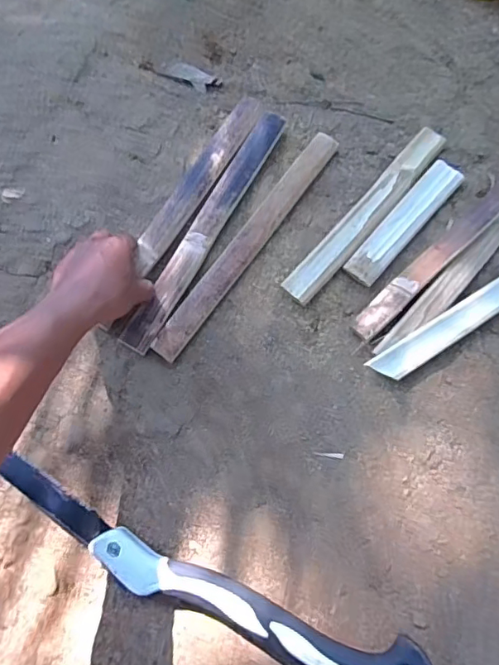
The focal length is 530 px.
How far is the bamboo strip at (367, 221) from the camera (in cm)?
64.1
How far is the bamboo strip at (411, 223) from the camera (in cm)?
63.3
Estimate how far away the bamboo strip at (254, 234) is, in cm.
63.2
